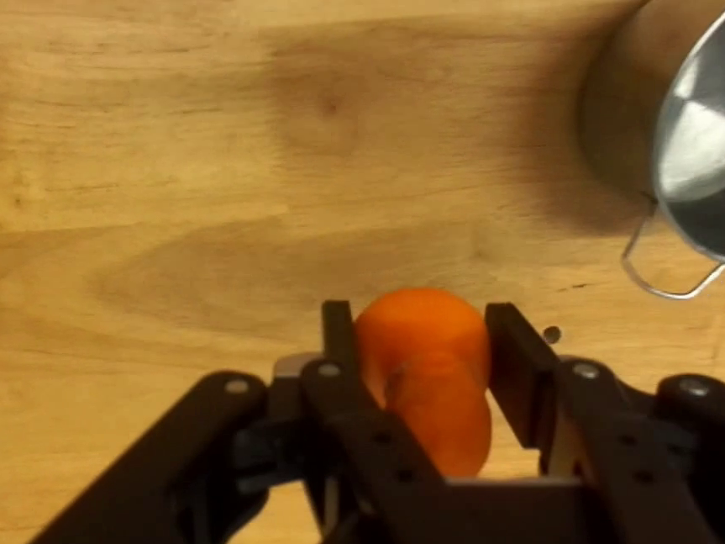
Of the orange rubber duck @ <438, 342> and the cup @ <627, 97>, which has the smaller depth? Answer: the orange rubber duck
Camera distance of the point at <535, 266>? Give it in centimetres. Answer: about 28.7 cm
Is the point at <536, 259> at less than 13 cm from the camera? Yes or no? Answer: no
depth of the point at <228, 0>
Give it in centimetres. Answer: about 23.4 cm
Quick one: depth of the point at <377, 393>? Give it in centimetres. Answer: about 15.5 cm
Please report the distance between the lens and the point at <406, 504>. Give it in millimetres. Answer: about 81 mm
